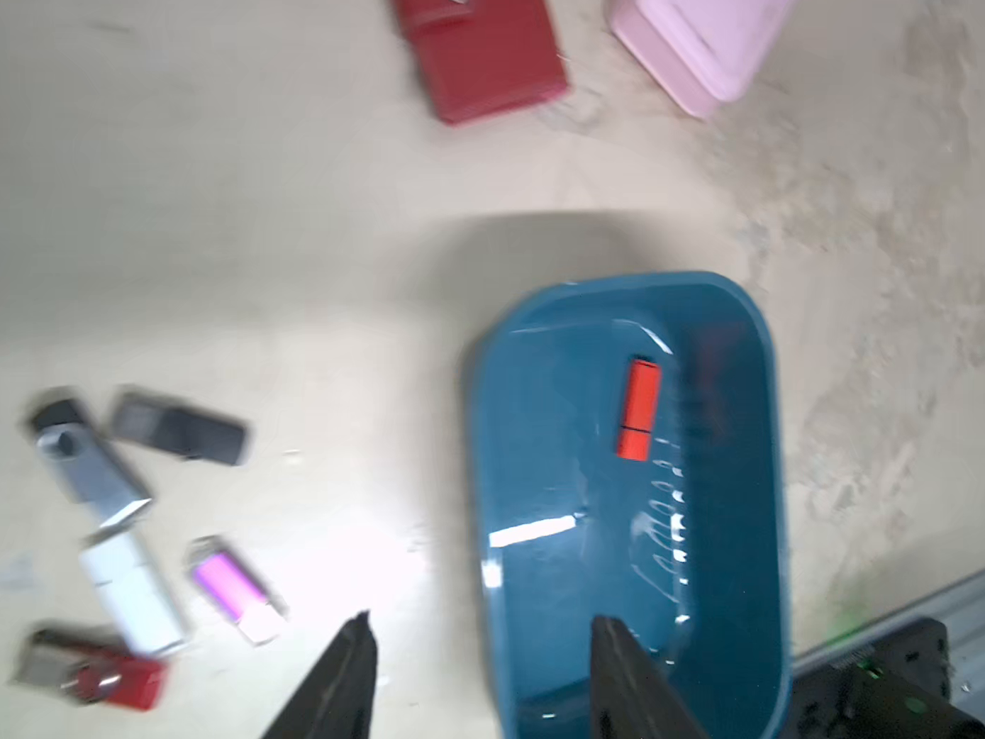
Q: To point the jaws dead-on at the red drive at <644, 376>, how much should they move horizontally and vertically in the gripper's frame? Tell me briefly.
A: You'd move 8.7 centimetres right and 3.8 centimetres down.
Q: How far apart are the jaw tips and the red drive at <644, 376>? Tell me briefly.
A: roughly 20.8 centimetres
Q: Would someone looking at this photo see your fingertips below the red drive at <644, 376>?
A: Yes.
